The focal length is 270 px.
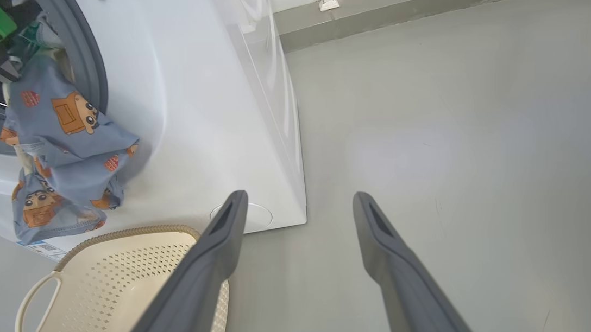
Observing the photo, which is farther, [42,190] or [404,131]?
[404,131]

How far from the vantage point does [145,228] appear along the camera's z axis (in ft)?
1.40

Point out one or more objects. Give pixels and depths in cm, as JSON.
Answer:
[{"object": "clothes", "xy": [67, 139], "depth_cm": 27.2}, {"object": "gasket", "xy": [88, 57], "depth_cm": 25.3}]

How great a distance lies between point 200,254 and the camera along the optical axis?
2.81 inches

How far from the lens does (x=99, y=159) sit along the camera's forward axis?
0.30 m

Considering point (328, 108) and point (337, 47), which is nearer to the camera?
point (328, 108)

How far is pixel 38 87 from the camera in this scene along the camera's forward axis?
258 mm

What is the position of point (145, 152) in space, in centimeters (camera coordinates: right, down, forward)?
(-19.5, -1.7, 34.2)

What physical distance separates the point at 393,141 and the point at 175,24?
48.4 centimetres

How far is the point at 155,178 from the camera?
36.9 centimetres

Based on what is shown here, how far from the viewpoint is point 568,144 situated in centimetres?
46.7

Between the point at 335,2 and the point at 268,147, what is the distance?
0.82m

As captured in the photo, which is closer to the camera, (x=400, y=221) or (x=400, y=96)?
(x=400, y=221)

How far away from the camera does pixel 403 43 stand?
813 mm

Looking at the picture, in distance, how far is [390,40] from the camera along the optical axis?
843mm

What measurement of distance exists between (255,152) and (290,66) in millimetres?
652

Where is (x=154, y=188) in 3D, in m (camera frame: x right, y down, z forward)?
(-0.205, 0.033, 0.386)

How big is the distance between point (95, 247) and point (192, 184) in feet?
0.76
